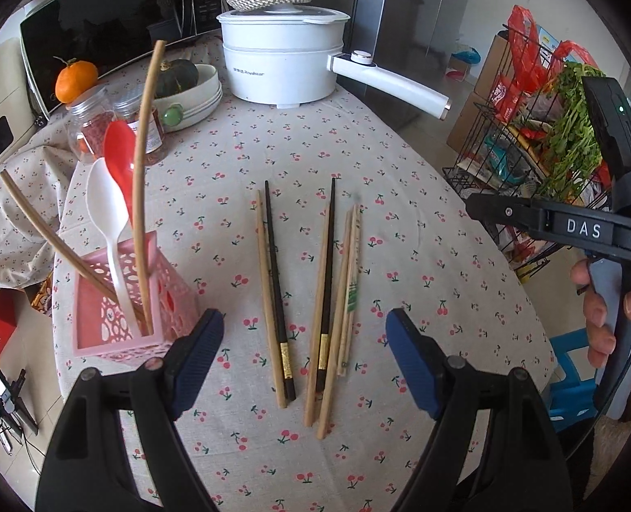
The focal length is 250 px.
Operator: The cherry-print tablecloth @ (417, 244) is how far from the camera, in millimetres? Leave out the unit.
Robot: 279
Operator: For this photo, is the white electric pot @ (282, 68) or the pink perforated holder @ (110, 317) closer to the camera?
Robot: pink perforated holder
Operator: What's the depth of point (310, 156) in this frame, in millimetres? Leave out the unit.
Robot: 335
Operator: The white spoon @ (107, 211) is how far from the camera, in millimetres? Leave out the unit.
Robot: 125
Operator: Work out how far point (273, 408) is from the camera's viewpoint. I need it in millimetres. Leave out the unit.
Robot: 184
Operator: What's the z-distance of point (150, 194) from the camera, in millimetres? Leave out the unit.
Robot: 276
